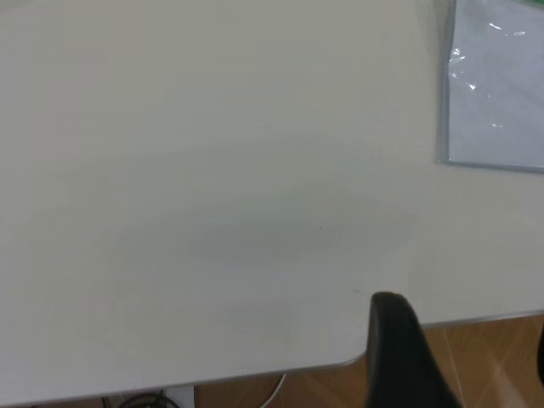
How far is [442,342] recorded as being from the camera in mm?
1384

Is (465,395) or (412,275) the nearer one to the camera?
(412,275)

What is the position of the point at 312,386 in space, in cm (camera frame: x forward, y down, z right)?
(122.5, 41.3, 8.1)

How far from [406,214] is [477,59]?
20.1 cm

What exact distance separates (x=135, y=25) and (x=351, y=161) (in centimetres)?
29.4

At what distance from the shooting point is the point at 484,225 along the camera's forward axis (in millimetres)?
504

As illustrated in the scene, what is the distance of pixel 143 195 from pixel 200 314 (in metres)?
0.13

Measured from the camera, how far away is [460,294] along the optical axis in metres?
0.48

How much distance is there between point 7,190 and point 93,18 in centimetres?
22.6

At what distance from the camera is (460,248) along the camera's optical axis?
0.49m

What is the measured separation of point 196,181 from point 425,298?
245 millimetres

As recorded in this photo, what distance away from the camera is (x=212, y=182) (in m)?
0.52

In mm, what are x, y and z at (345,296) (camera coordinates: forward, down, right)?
(476, 79, 62)

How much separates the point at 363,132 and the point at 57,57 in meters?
0.34

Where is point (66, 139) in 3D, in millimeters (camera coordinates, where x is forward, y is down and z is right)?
(538, -72, -216)

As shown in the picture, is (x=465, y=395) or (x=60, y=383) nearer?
(x=60, y=383)

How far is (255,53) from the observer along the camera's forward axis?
0.58 metres

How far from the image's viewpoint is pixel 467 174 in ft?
1.72

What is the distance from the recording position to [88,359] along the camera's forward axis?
17.72 inches

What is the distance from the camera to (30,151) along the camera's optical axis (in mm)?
532
